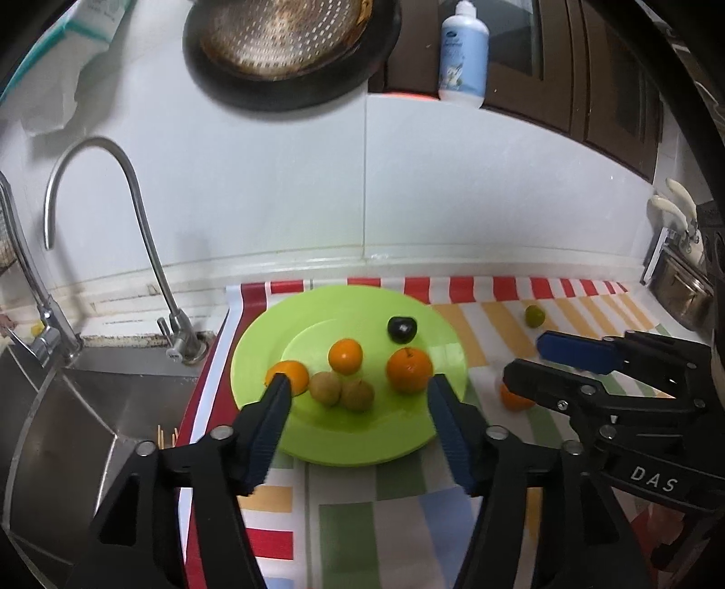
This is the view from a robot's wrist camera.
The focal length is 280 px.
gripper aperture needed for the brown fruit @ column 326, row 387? approx. 0.026m
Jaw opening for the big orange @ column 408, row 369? approx. 0.038m
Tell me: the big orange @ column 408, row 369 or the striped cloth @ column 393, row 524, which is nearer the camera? the striped cloth
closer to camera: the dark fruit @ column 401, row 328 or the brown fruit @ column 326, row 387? the brown fruit
